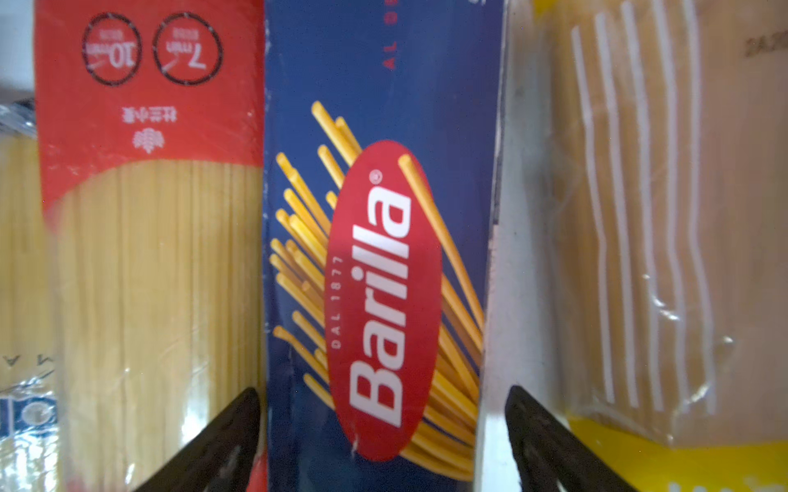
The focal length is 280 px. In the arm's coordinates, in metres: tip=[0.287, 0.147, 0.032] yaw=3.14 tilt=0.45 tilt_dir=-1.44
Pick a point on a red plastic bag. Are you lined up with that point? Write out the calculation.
Red plastic bag: pixel (149, 255)
Spot straight below the gripper: (383, 403)
Error right in the image ≈ -0.079 m
Error up in the image ≈ 0.047 m
Image right, in the arm's axes = (cos(yaw), sin(yaw)) = (cos(3.14), sin(3.14)) = (-1.000, 0.002)
Image up, in the arm's axes = (-sin(yaw), cos(yaw)) = (-0.002, -1.000)
Move = error right * image right + error up * image up = -0.079 * (-1.000, 0.002) + 0.047 * (-0.002, -1.000) = (0.079, -0.047) m
New position = tip + move = (0.287, 0.147) + (0.079, -0.047) = (0.366, 0.100) m
Length of the move = sqrt(0.079^2 + (-0.047)^2) = 0.092 m
Lined up (within 0.02 m)? 0.092 >= 0.02, so no
